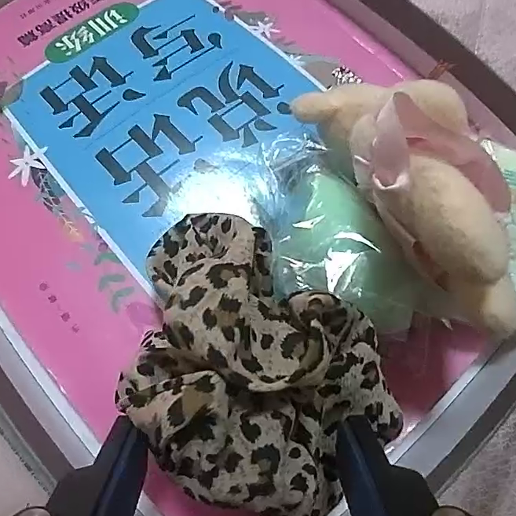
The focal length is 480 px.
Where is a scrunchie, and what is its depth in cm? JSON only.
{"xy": [252, 371], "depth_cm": 9.9}
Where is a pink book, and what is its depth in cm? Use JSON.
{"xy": [1, 214], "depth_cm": 17.6}
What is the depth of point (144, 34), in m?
0.201
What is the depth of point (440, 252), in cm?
11.0
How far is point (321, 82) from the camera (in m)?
0.198
